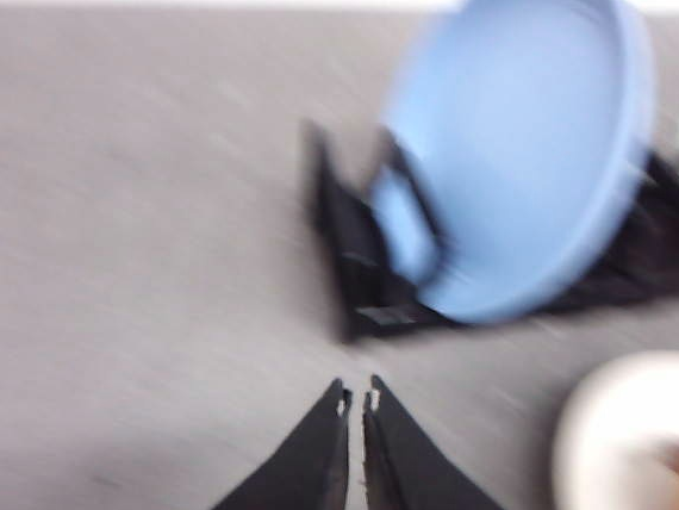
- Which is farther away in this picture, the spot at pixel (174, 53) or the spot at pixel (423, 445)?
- the spot at pixel (174, 53)
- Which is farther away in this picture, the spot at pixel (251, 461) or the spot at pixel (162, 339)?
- the spot at pixel (162, 339)
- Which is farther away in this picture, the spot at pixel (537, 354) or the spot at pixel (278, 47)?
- the spot at pixel (278, 47)
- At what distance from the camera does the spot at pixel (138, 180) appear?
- 41.9cm
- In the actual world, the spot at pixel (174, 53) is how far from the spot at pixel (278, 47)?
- 10.6cm
